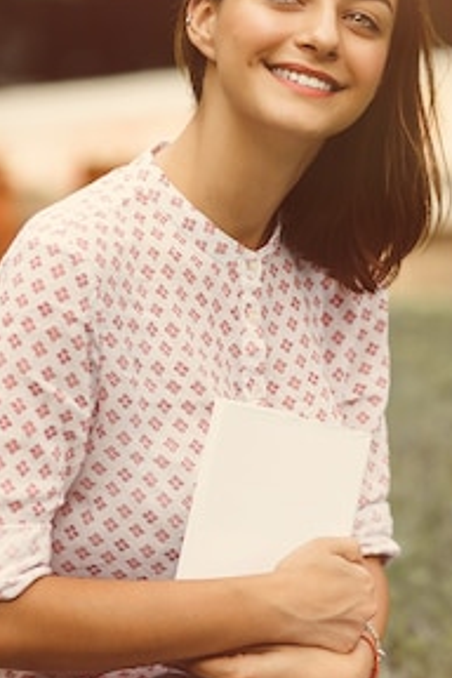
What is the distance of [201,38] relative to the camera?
2941 mm

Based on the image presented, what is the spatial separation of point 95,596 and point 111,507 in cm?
17

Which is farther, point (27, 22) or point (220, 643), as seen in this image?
point (27, 22)

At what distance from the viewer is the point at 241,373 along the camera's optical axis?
114 inches

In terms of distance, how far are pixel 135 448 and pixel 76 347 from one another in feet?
0.60

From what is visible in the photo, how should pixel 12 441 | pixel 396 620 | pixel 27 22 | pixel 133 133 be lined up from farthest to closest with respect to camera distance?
pixel 27 22, pixel 133 133, pixel 396 620, pixel 12 441

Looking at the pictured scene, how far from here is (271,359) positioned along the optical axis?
9.66 feet

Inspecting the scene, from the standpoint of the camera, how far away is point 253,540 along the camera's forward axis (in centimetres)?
282

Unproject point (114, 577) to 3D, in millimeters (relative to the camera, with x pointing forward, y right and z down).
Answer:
(2807, -143, 305)

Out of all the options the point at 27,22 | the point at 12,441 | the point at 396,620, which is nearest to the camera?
the point at 12,441

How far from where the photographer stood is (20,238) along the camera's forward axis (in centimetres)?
270

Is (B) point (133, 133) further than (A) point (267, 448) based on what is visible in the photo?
Yes

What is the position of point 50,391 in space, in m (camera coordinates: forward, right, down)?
(2.63, -0.21, 0.06)

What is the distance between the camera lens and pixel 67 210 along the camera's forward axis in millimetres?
2757

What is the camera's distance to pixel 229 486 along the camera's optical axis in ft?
9.17

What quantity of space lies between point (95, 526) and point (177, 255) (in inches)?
14.3

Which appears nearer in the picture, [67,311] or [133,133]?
[67,311]

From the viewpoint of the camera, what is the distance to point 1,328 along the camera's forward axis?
2630 millimetres

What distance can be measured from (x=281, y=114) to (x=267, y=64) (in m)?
0.07

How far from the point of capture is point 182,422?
2803 mm

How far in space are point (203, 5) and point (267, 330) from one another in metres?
0.44

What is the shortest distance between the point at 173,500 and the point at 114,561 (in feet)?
0.35

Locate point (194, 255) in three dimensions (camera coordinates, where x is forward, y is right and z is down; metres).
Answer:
(2.85, -0.04, -0.11)
